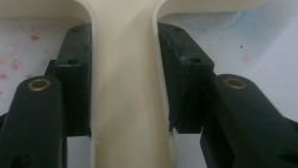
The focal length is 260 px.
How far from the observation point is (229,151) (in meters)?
0.068

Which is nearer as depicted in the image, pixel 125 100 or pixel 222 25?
pixel 125 100

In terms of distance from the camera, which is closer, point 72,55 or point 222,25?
point 72,55

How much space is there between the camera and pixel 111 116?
0.099 m

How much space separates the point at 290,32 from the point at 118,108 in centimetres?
10.9

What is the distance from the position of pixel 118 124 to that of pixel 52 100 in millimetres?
39

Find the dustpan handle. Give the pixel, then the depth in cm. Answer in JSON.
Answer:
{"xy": [126, 115], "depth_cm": 9.9}

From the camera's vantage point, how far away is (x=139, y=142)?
98mm

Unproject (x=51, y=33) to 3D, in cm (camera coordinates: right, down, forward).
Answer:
(-5.2, -2.7, 13.0)

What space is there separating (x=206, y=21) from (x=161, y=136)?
0.247 ft

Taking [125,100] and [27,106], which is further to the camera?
[125,100]

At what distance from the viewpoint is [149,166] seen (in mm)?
98

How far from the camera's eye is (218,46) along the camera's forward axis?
143mm

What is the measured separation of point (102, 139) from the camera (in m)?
0.097

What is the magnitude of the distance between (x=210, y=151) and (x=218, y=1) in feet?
0.201

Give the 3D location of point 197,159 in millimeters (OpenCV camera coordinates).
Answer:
(22, 35, 127)

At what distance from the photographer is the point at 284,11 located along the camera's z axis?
0.151m

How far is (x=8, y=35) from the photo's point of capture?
0.415ft
